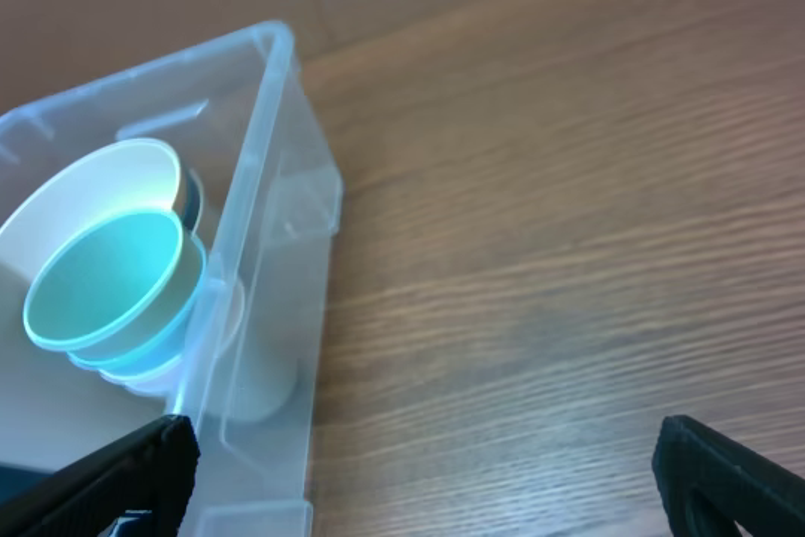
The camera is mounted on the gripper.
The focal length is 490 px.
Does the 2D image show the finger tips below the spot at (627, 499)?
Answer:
no
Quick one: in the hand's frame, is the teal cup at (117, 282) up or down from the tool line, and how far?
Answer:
down by 37 mm
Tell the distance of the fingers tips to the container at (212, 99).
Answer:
about 375 mm
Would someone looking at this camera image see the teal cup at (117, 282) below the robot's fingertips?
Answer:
no
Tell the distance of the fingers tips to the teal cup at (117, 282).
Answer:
about 215 mm
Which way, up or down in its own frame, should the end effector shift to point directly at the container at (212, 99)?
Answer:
up
